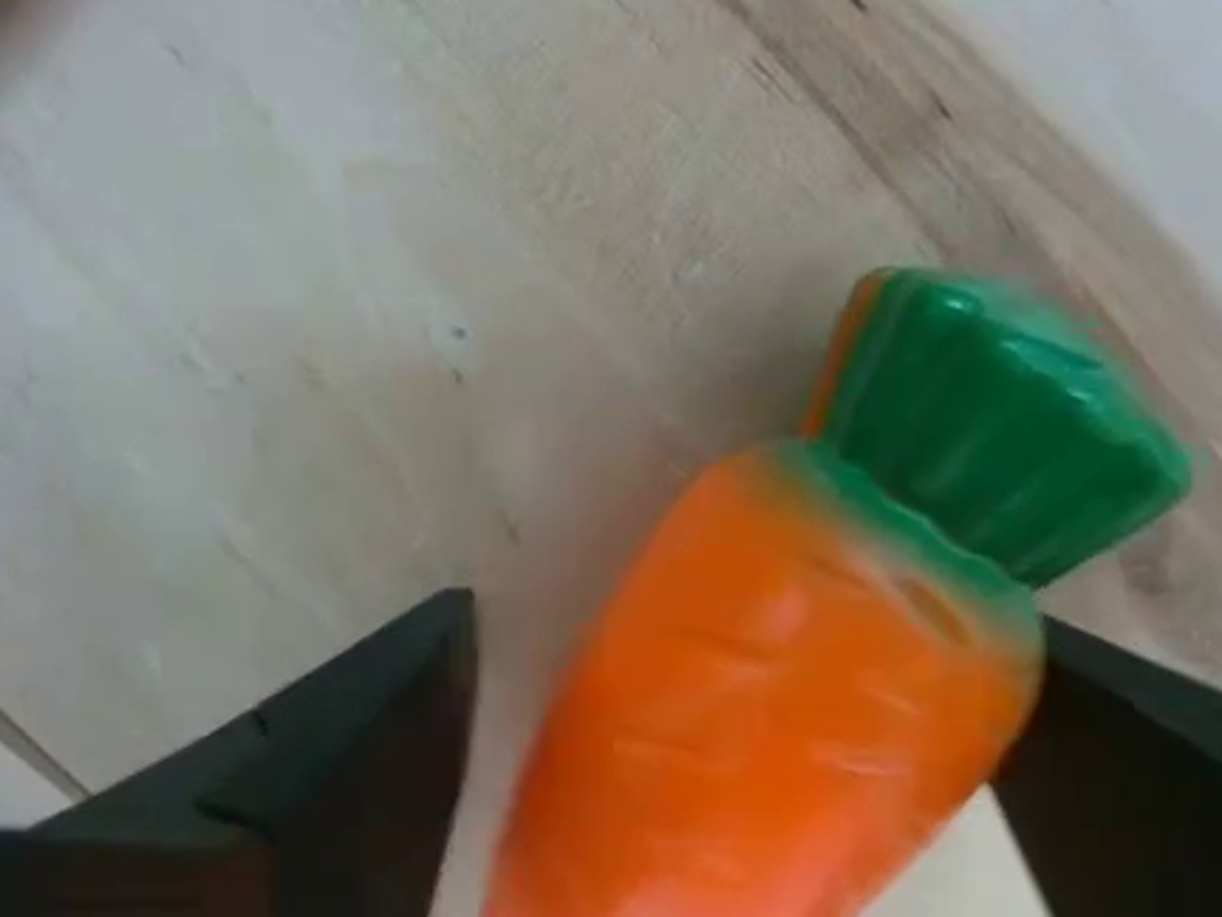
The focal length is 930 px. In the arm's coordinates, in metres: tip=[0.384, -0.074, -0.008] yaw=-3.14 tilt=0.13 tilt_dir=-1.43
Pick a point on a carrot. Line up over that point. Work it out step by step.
Carrot: at (787, 677)
Going straight down, the gripper lands at: (743, 628)
Error right in the picture: about 0.000 m
Error up in the picture: about 0.011 m (measured in the arm's xy plane; from this camera angle, the point appears below the landing spot)
Picture right, in the arm's axes = (cos(yaw), sin(yaw)) = (cos(-3.14), sin(-3.14)) = (-1.000, -0.002)
Picture up, in the arm's axes = (-sin(yaw), cos(yaw)) = (0.002, -1.000)
Move = error right * picture right + error up * picture up = 0.000 * (-1.000, -0.002) + 0.011 * (0.002, -1.000) = (0.000, -0.011) m
Goal = tip + move = (0.384, -0.074) + (0.000, -0.011) = (0.384, -0.085) m
Distance to move = sqrt(0.000^2 + (-0.011)^2) = 0.011 m
Lined up to begin with (within 0.02 m)? 0.011 < 0.02, so yes
